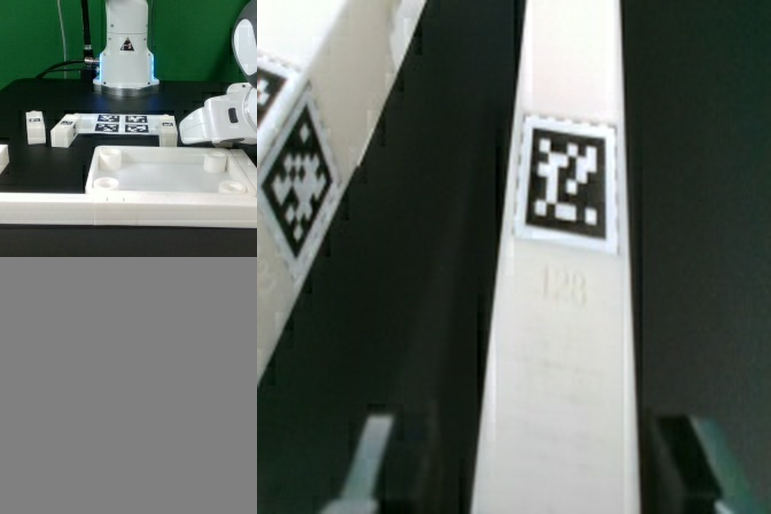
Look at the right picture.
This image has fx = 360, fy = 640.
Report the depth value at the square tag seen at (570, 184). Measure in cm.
Looks like 9.4 cm.
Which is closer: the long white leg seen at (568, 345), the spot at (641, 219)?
The long white leg seen at (568, 345) is the nearer one.
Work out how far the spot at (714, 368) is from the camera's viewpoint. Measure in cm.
The depth is 11.0 cm.
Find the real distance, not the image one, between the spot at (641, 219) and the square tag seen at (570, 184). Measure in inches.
About 1.8 in apart.
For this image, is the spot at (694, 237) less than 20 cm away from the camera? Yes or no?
yes
